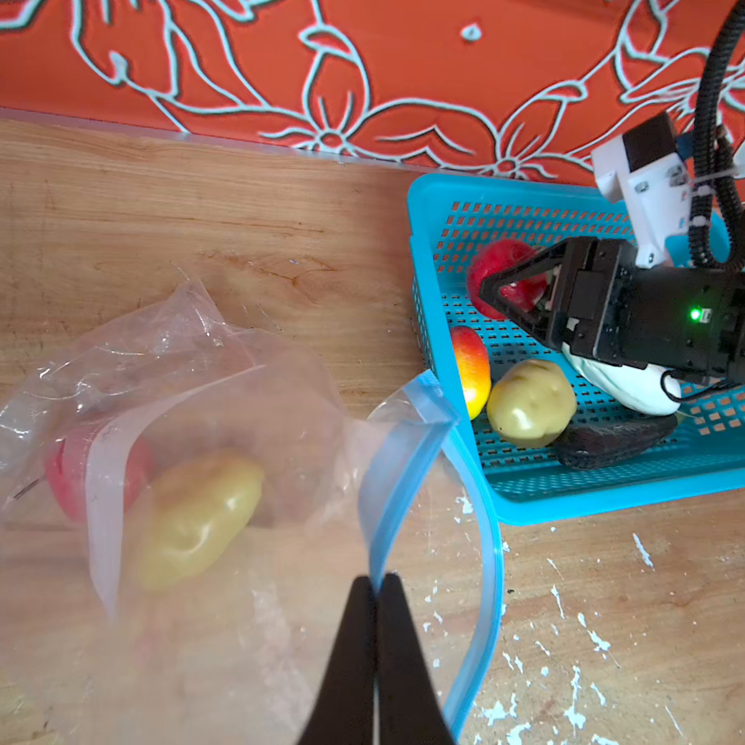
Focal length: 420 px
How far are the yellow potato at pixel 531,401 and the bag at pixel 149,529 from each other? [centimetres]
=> 29.1 cm
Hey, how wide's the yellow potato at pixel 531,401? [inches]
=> 3.1 in
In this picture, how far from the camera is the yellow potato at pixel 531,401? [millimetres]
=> 351 mm
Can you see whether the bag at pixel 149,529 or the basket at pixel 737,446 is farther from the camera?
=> the basket
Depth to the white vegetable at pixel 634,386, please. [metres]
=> 0.400 m
